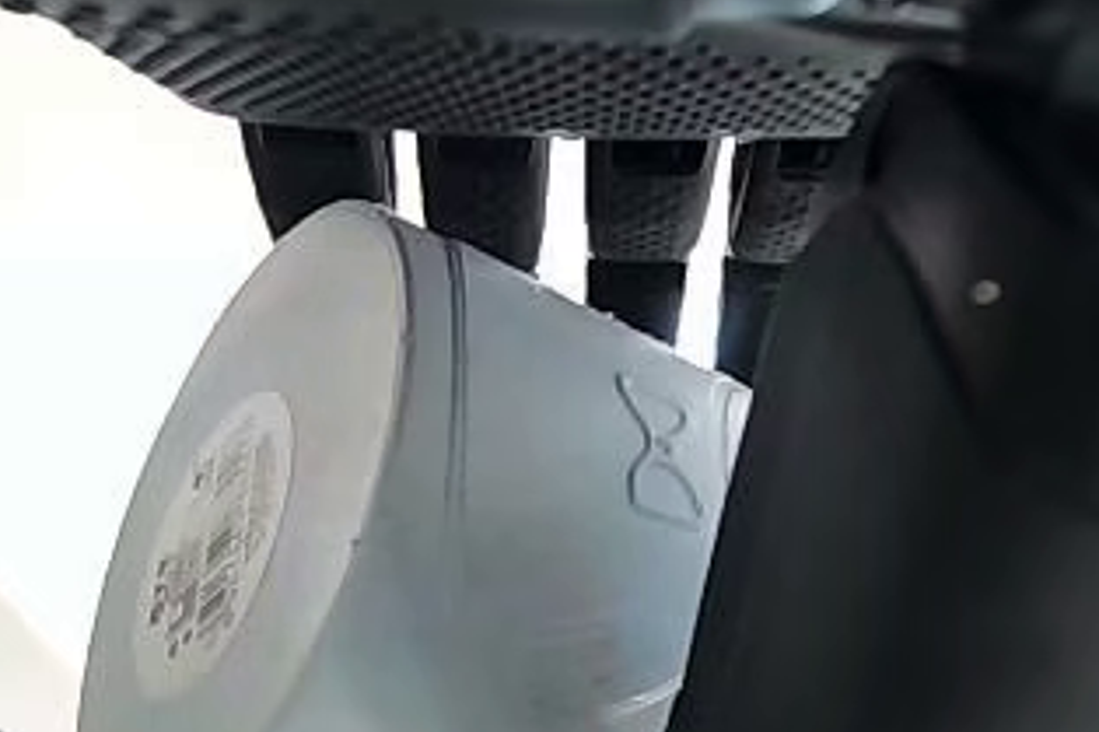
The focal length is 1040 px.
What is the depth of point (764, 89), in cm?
7.7
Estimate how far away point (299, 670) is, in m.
0.08
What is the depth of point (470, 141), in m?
0.12
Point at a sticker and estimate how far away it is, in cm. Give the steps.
Position in the image: (222, 523)
Edges: (158, 694), (271, 393)
Size in the image = sqrt((271 - 158)^2 + (694 - 393)^2) = 322 px
True size ≈ 3.1 cm
Depth = focal length * true size / size in the image = 1040 * 3.1 / 322 = 10.0 cm
